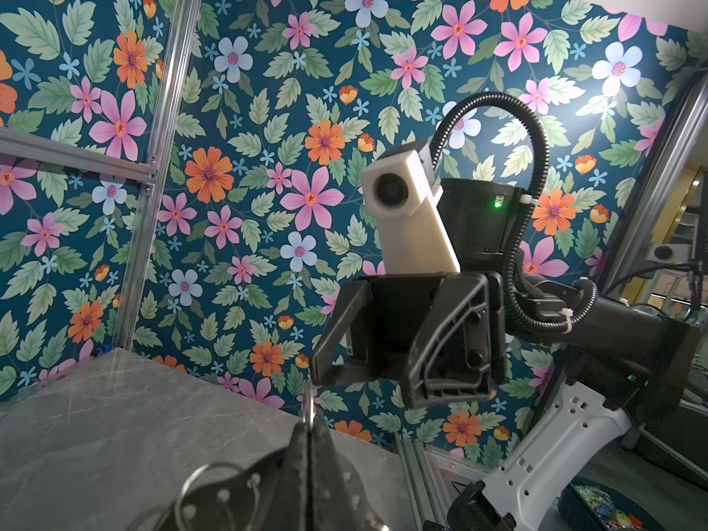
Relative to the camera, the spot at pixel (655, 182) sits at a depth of 678 mm.
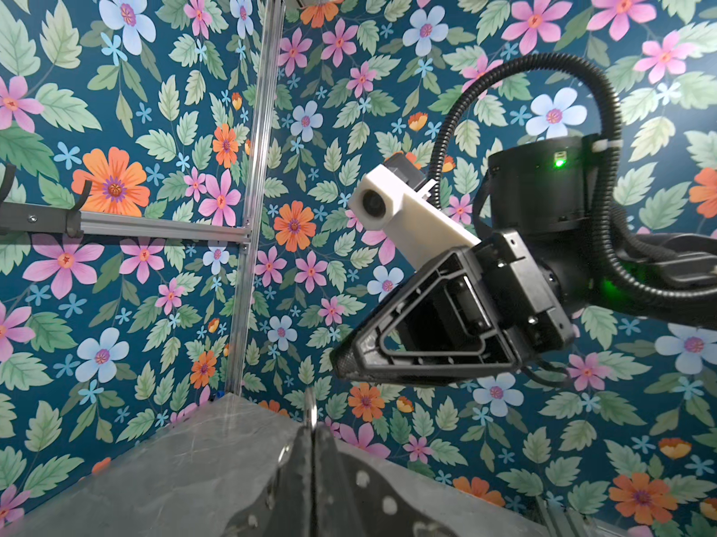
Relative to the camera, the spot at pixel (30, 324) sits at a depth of 353 mm.
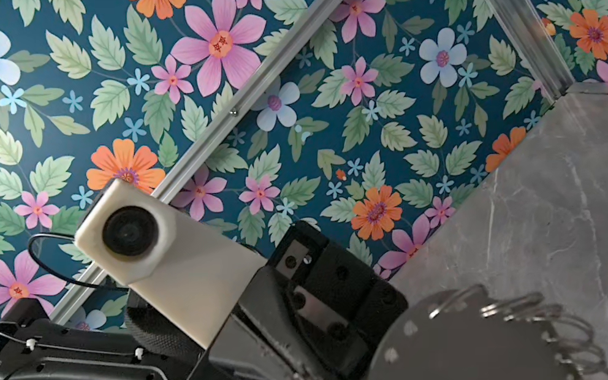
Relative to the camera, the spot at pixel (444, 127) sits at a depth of 773 mm.
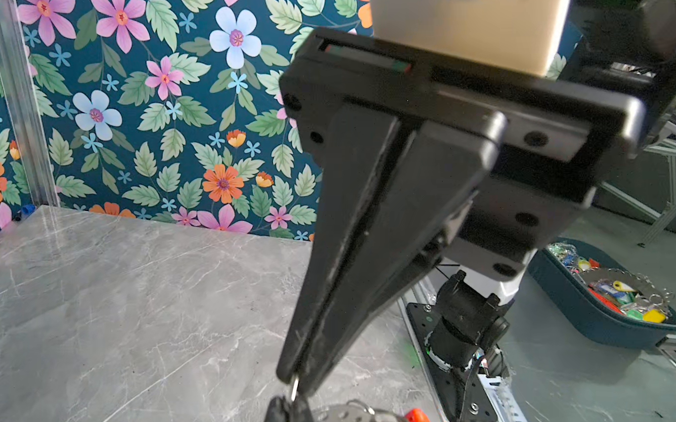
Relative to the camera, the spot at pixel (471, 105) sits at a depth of 100 mm.
